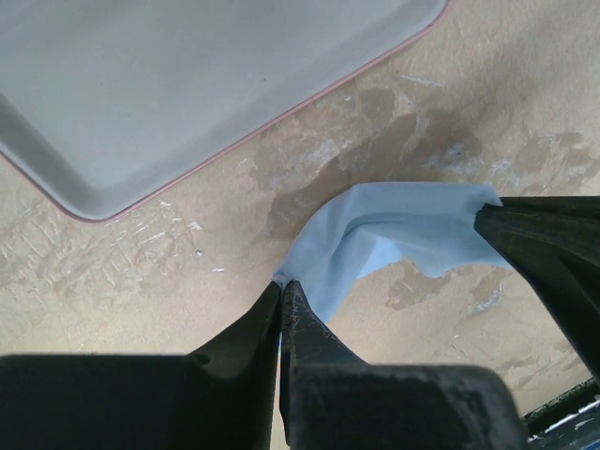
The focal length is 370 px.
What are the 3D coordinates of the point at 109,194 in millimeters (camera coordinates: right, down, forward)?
(-78, -14, 145)

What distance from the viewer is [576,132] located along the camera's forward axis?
0.565 feet

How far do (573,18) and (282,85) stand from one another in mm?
122

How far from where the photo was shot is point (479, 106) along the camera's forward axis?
0.158 meters

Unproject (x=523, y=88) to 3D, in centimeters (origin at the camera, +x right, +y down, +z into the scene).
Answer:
(9.5, -6.1, 15.7)

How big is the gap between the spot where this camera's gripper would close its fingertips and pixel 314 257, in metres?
0.018

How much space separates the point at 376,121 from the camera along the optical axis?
154 millimetres

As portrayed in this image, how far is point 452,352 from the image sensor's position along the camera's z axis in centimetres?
23.6

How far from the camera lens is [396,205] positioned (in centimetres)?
15.2

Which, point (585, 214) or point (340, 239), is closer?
point (585, 214)

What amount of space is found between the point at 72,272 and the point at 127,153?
6.6 centimetres

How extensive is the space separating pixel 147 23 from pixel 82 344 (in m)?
0.155

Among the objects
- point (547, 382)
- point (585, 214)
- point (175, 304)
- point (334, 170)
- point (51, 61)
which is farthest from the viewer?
point (547, 382)

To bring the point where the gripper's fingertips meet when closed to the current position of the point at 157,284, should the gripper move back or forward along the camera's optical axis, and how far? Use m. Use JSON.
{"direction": "forward", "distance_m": 0.027}

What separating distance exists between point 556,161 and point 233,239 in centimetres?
16.2

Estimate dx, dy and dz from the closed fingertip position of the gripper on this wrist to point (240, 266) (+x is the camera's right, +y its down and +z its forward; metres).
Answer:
(-0.023, -0.006, 0.029)

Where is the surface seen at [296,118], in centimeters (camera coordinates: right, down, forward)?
(-0.3, -4.4, 14.8)

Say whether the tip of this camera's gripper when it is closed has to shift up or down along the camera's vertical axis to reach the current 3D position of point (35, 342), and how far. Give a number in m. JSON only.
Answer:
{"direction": "down", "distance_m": 0.032}

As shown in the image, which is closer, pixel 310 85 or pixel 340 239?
pixel 310 85

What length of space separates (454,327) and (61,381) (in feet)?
0.751

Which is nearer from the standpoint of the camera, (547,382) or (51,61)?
(51,61)

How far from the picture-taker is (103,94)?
12.9 centimetres

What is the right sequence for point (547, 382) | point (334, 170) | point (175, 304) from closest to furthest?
point (334, 170), point (175, 304), point (547, 382)

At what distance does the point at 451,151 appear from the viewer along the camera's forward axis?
6.53 inches

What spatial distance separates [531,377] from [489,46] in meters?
0.236

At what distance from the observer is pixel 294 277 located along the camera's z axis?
146mm

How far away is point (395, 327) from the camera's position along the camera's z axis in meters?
0.216
